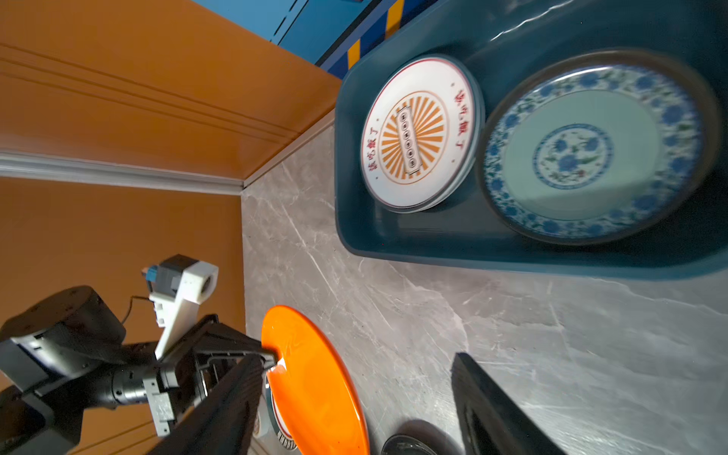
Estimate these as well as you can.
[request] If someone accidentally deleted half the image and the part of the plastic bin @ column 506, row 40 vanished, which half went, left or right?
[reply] right
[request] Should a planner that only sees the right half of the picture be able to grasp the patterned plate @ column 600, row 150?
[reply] yes
